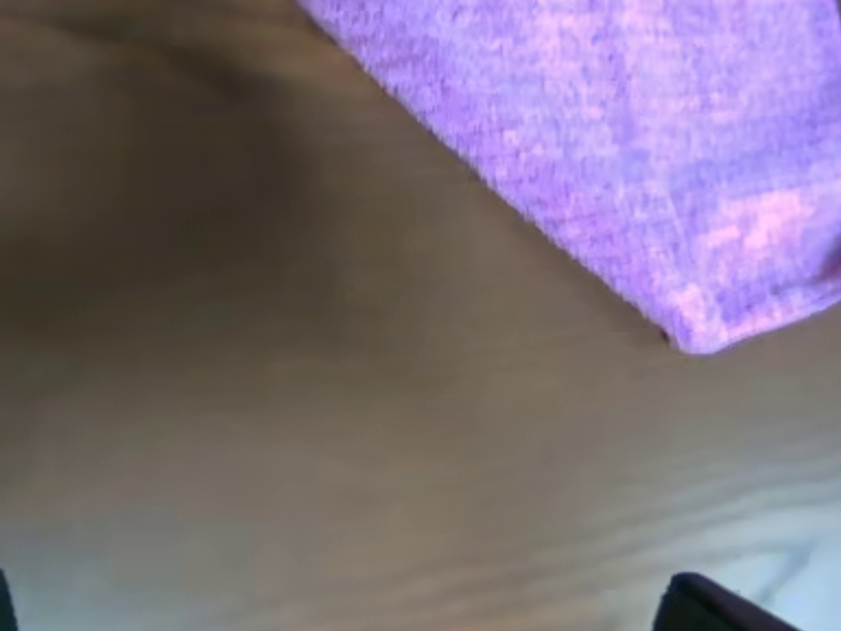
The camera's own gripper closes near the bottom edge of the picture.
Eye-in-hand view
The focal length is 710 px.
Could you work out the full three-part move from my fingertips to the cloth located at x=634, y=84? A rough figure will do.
right 0.11 m, up 0.05 m, forward 0.20 m

